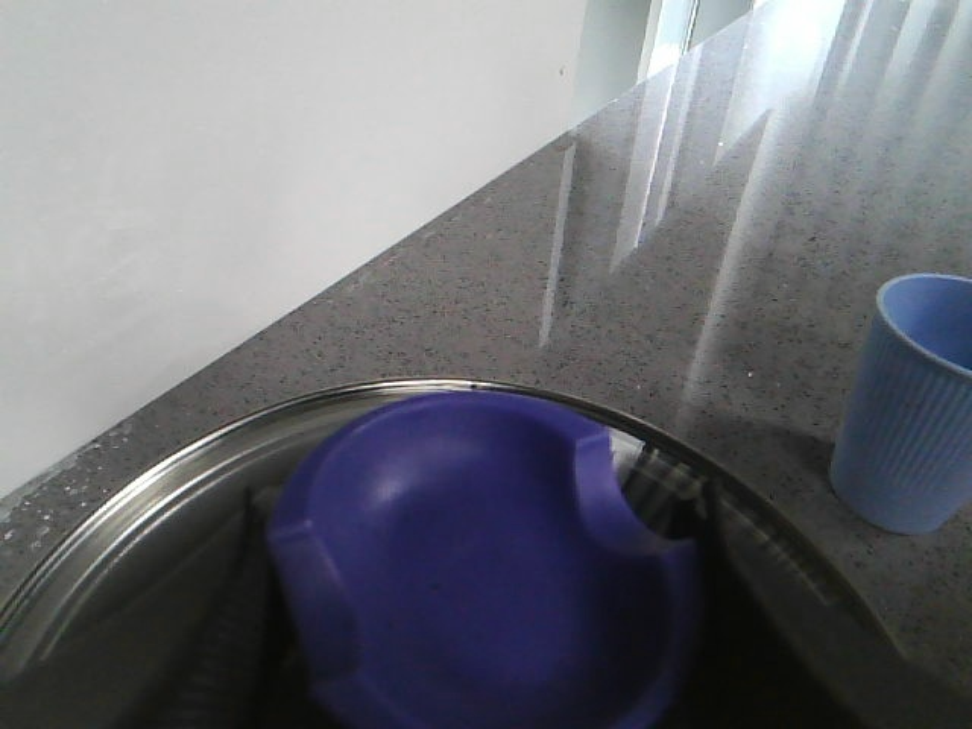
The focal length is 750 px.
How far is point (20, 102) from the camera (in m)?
0.288
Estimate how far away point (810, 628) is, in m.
0.084
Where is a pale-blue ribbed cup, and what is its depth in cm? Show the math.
Position in the image: (902, 456)
Opposite edges: (901, 277), (901, 532)
Apparent span = 532 - 277 = 255 px
Actual span ≈ 12.2 cm
Depth = focal length × actual span / apparent span = 750 × 12.2 / 255 = 35.9 cm
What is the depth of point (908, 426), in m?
0.324
